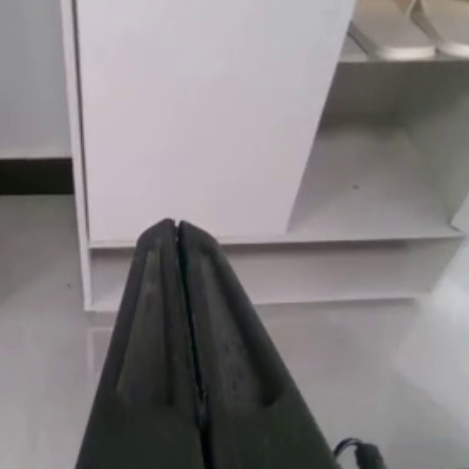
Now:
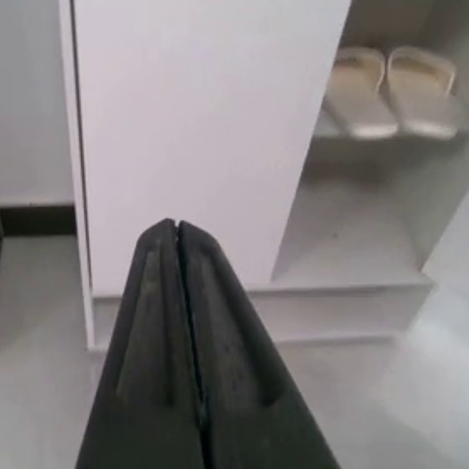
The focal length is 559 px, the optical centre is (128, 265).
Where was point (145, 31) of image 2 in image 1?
out of view
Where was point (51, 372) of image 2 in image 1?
[45, 334]
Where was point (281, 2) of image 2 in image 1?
out of view
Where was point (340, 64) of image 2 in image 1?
out of view
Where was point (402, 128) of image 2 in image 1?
[440, 51]
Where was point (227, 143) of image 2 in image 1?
[244, 62]
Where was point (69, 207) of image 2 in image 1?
[67, 161]
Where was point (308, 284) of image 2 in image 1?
[327, 237]
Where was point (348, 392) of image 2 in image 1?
[369, 356]
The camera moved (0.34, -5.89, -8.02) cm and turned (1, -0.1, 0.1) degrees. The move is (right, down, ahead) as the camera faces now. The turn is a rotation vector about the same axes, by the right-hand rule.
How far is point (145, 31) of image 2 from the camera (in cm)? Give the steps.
Same point in image 1: out of view, so can't triangulate
Depth by eye ~ 56.0 cm
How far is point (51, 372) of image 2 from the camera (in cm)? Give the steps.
Same point in image 1: (45, 334)
Lens distortion: small
Corrected for the turn = (45, 334) rotated by (-1, 0.1, -0.1) degrees = (46, 344)
Shift in y = 344 - 372 = -28 px
Pixels from centre = 344 - 265 = 79 px
Depth = (focal length * move down - pixels from centre * move ahead) / shift = (559 * (-5.89) - 79 * (-8.02)) / (-28) = (-3292.51 - (-633.58)) / (-28) = -2658.93 / (-28) = 95.0 cm
